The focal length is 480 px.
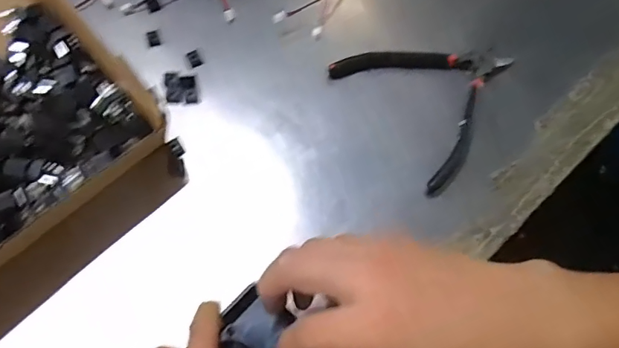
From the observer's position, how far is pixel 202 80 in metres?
0.39

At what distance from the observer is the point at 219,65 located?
0.40 metres

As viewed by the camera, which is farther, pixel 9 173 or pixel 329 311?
pixel 9 173

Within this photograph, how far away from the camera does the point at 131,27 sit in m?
0.41

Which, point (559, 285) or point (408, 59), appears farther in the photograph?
point (408, 59)

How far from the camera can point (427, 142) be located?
37.0 centimetres

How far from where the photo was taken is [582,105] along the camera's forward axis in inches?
15.71

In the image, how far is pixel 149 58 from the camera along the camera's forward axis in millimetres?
392

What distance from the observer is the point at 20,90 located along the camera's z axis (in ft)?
1.05

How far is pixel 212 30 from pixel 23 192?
0.20m

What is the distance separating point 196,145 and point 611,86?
1.146 ft

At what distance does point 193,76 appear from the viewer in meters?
0.39

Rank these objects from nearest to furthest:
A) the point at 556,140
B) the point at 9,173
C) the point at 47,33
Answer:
the point at 9,173, the point at 47,33, the point at 556,140

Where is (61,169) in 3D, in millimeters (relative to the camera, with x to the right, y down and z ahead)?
(-169, -3, 322)

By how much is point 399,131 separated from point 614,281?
17.1 cm

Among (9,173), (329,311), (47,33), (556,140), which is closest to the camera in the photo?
(329,311)

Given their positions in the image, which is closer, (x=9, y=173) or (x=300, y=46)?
(x=9, y=173)

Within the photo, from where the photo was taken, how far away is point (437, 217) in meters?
0.35

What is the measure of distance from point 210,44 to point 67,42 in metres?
0.11

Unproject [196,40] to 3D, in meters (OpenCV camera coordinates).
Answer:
(-0.096, -0.113, 0.405)

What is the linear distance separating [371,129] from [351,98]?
31 millimetres

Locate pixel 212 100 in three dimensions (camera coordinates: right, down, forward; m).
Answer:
(-0.079, -0.059, 0.388)

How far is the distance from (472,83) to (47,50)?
1.065ft
